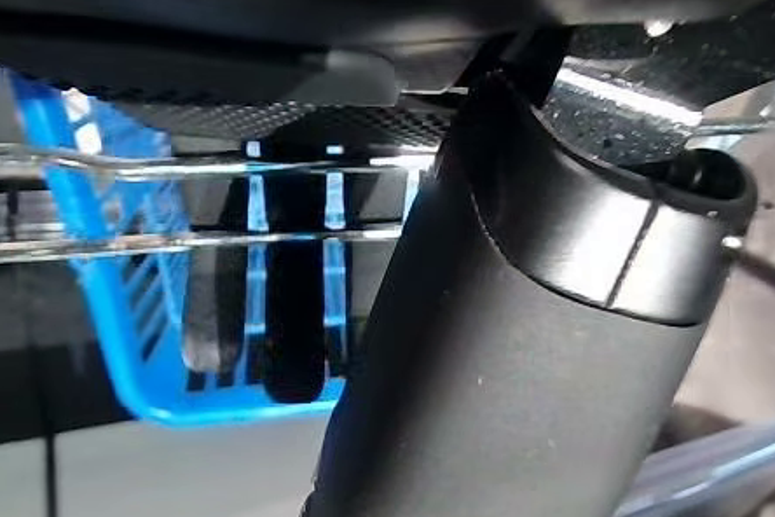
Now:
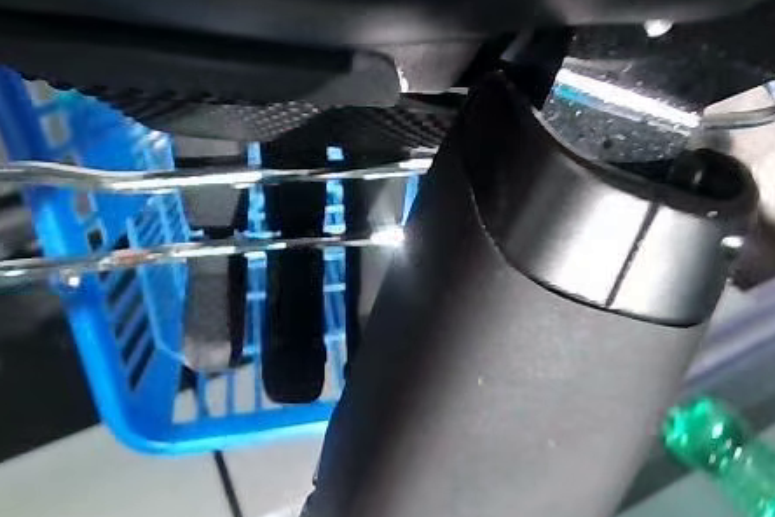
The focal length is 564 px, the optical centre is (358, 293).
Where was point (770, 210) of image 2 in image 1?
hidden
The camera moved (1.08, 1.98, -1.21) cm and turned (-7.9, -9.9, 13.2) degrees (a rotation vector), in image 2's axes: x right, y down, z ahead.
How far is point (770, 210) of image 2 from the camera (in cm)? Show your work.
Same point in image 1: hidden, so can't triangulate
Estimated depth ≈ 97.4 cm
